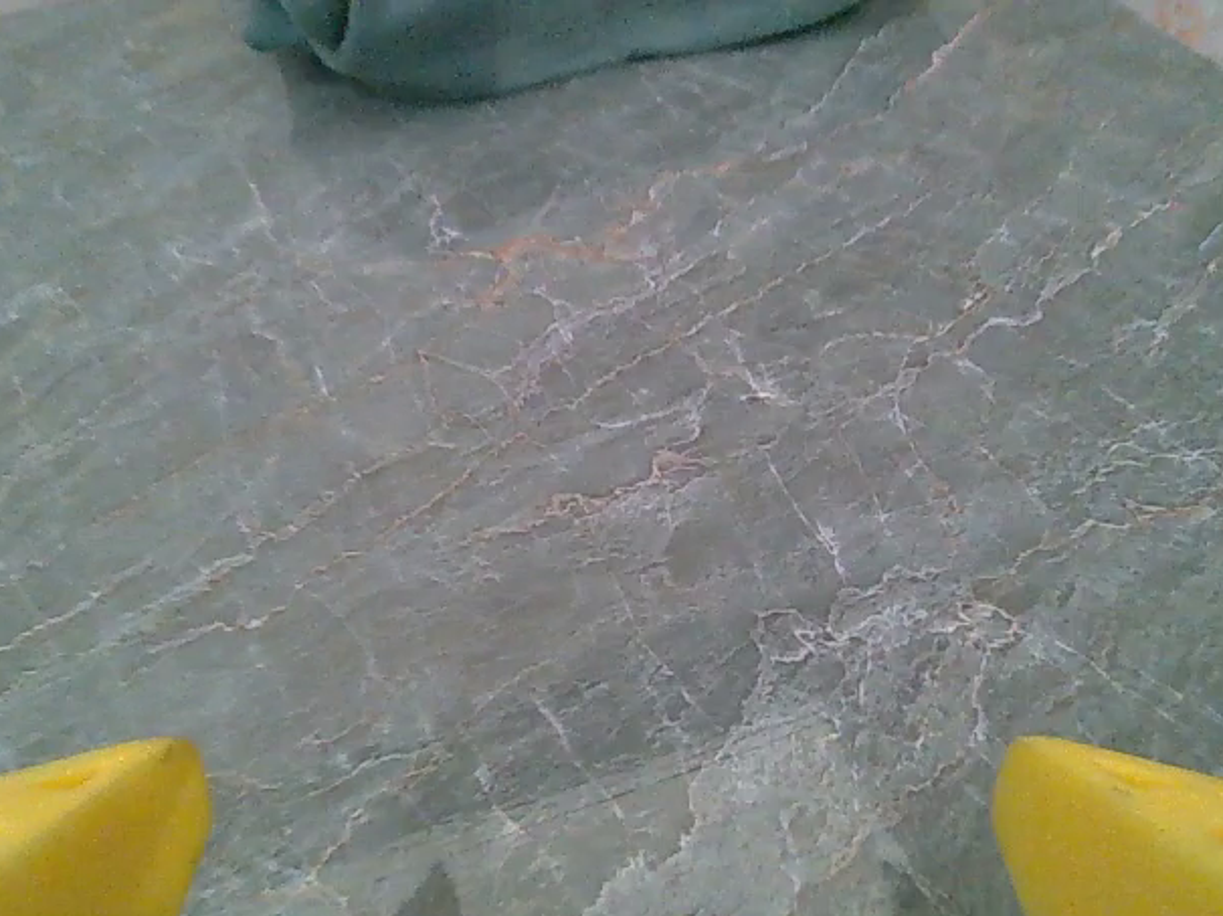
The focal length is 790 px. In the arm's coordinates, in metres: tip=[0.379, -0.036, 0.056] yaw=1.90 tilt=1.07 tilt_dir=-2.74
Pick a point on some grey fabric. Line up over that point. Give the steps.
Grey fabric: pixel (415, 49)
Spot straight below the gripper: (640, 844)
Error right in the picture: about -0.058 m
Error up in the picture: about 0.215 m
Picture right, in the arm's axes = (cos(yaw), sin(yaw)) = (cos(1.90), sin(1.90)) = (-0.323, 0.946)
Picture up, in the arm's axes = (-sin(yaw), cos(yaw)) = (-0.946, -0.323)
Move = error right * picture right + error up * picture up = -0.058 * (-0.323, 0.946) + 0.215 * (-0.946, -0.323) = (-0.185, -0.124) m
Target = tip + move = (0.379, -0.036) + (-0.185, -0.124) = (0.194, -0.160) m
Length of the move = sqrt((-0.185)^2 + (-0.124)^2) = 0.223 m
Lined up already (within 0.02 m)? 0.223 >= 0.02, so no
